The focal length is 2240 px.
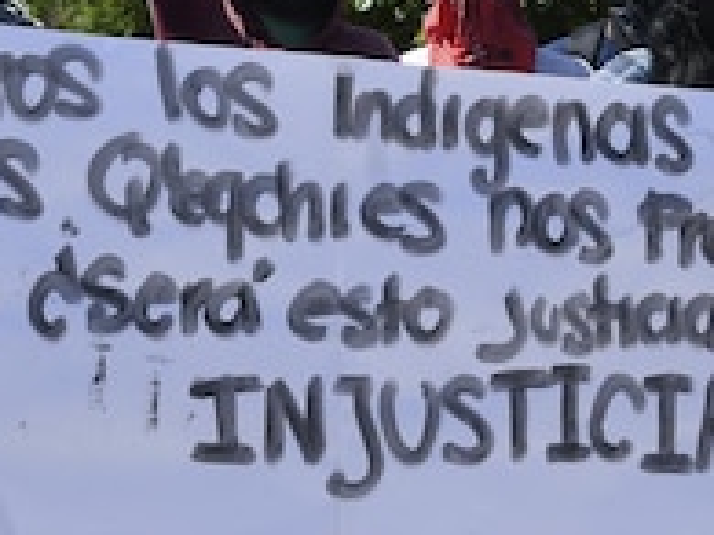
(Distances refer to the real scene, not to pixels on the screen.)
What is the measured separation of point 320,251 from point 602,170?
56cm

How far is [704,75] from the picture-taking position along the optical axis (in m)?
4.41

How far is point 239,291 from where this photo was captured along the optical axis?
386 cm

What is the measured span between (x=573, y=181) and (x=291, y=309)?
0.59 m

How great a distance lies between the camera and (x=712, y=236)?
13.5 ft

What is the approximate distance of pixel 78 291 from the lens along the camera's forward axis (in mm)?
3769

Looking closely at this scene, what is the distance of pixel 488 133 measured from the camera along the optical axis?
404cm

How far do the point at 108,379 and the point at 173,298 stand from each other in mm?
180

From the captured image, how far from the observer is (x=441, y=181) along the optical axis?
4002 mm

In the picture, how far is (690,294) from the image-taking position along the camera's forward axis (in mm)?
4086

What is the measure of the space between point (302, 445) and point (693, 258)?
822mm

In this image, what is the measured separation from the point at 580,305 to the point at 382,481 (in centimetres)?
50

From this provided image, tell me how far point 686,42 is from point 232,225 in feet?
3.60

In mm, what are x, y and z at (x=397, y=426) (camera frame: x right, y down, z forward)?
(70, 278, 3901)

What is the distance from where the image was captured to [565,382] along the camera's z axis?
13.1ft

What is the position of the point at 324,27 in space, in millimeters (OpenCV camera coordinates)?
(-68, -500, 4719)

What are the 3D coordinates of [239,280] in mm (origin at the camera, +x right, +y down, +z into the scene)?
(-201, 22, 3859)

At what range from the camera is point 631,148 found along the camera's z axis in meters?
4.12
